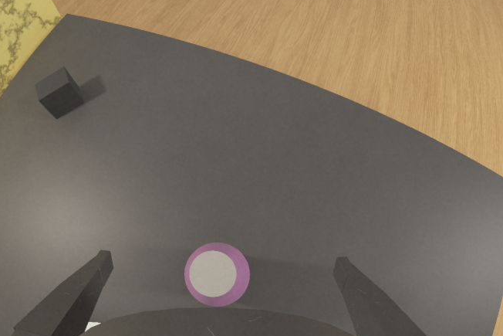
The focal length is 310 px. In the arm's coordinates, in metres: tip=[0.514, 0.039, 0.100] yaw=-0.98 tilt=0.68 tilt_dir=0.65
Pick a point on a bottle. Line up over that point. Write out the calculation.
Bottle: pixel (217, 274)
Where the gripper would land, going straight down: (227, 270)
Gap right in the image ≈ -0.007 m
Gap up in the image ≈ -0.003 m
Image right, in the arm's axes = (cos(yaw), sin(yaw)) = (cos(-0.98), sin(-0.98)) = (0.557, -0.830)
Image up, in the arm's axes = (-sin(yaw), cos(yaw)) = (0.830, 0.557)
Move = gap right × image right + gap up × image up = -0.007 × (0.557, -0.830) + (-0.003) × (0.830, 0.557) = (-0.006, 0.004) m
Goal = tip + move = (0.514, 0.039) + (-0.006, 0.004) = (0.508, 0.043) m
Distance to move = √((-0.006)² + 0.004²) = 0.007 m
Lined up already (within 0.02 m)? 0.007 < 0.02, so yes
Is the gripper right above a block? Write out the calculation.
Block: pixel (59, 93)
Where the gripper would land, going straight down: (227, 270)
Gap right in the image ≈ -0.234 m
Gap up in the image ≈ 0.208 m
Image right, in the arm's axes = (cos(yaw), sin(yaw)) = (cos(-0.98), sin(-0.98)) = (0.557, -0.830)
Image up, in the arm's axes = (-sin(yaw), cos(yaw)) = (0.830, 0.557)
Move = gap right × image right + gap up × image up = -0.234 × (0.557, -0.830) + 0.208 × (0.830, 0.557) = (0.042, 0.310) m
Goal = tip + move = (0.514, 0.039) + (0.042, 0.310) = (0.556, 0.349) m
Distance to move = √(0.042² + 0.310²) = 0.313 m
Lined up (within 0.02 m)? 0.313 ≥ 0.02, so no
